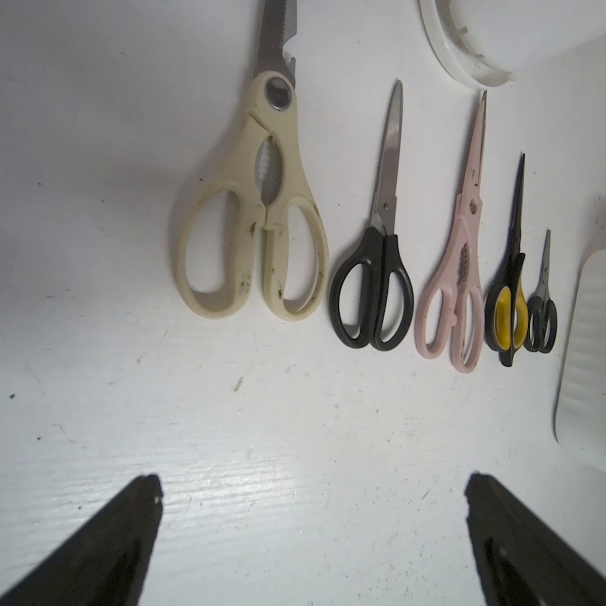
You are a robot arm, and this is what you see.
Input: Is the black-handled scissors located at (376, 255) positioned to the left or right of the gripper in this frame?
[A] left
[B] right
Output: [B]
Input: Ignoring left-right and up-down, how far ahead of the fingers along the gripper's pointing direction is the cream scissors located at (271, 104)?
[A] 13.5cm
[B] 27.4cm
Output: [A]
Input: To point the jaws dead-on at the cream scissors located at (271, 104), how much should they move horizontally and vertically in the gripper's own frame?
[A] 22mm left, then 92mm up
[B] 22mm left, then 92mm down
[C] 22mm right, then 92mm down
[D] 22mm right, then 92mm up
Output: [A]
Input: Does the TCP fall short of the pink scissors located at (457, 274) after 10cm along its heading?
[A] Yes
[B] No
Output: [A]
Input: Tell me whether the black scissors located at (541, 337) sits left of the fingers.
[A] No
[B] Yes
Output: [A]
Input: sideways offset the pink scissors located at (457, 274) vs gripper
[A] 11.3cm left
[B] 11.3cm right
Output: [B]
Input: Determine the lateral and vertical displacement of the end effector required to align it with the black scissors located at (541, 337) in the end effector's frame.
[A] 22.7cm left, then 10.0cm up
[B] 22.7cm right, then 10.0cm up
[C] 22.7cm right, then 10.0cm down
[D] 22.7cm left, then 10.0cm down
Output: [C]
